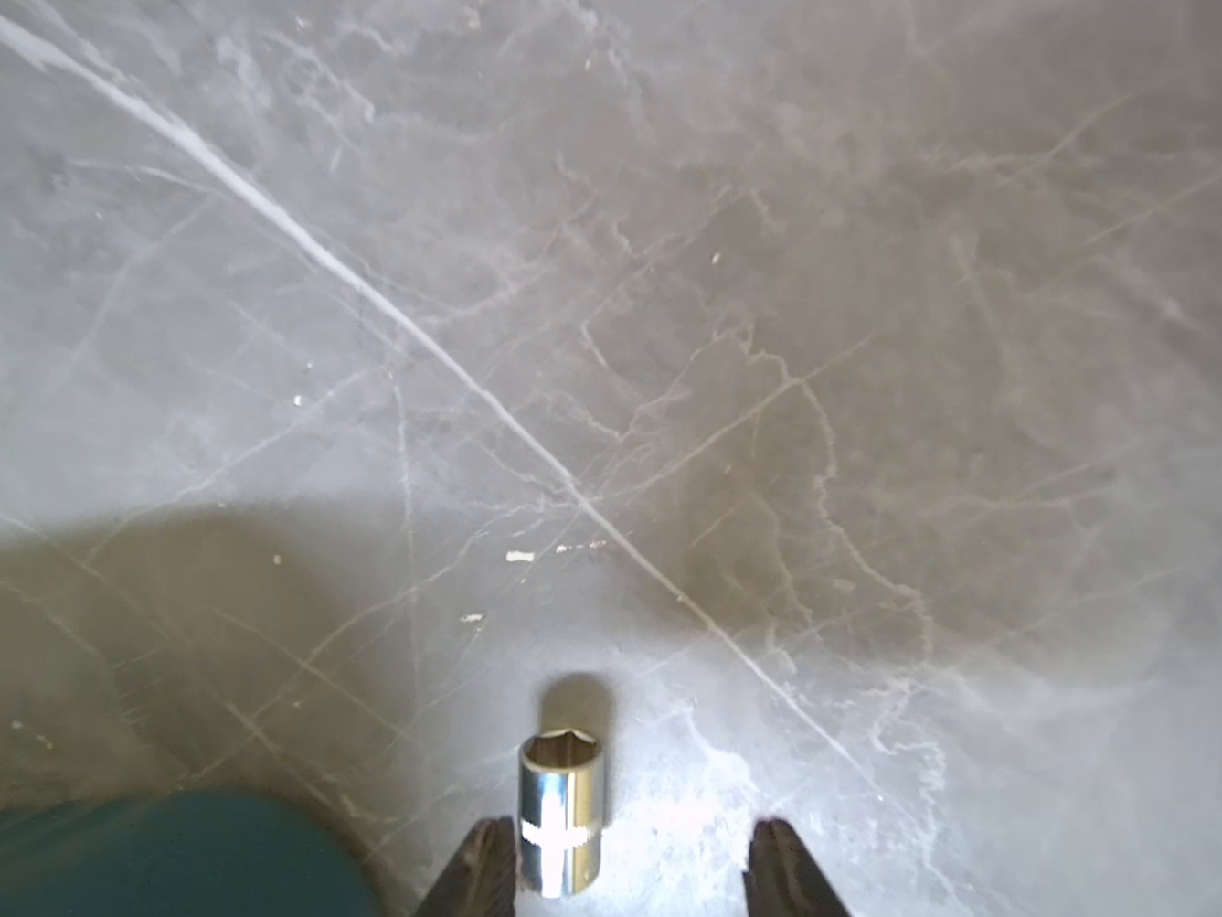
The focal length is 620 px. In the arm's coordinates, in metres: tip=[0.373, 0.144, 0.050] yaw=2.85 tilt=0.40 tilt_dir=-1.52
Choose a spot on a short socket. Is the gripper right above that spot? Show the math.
Short socket: pixel (561, 786)
Going straight down, the gripper lands at: (642, 729)
Gap right in the image ~ -0.015 m
Gap up in the image ~ -0.008 m
Image right, in the arm's axes = (cos(yaw), sin(yaw)) = (cos(2.85), sin(2.85)) = (-0.958, 0.287)
Image up, in the arm's axes = (-sin(yaw), cos(yaw)) = (-0.287, -0.958)
Move = gap right * image right + gap up * image up = -0.015 * (-0.958, 0.287) + (-0.008) * (-0.287, -0.958) = (0.017, 0.003) m
Goal = tip + move = (0.373, 0.144) + (0.017, 0.003) = (0.390, 0.147) m
Length of the move = sqrt(0.017**2 + 0.003**2) = 0.017 m
Lined up (within 0.02 m)? 0.017 < 0.02, so yes
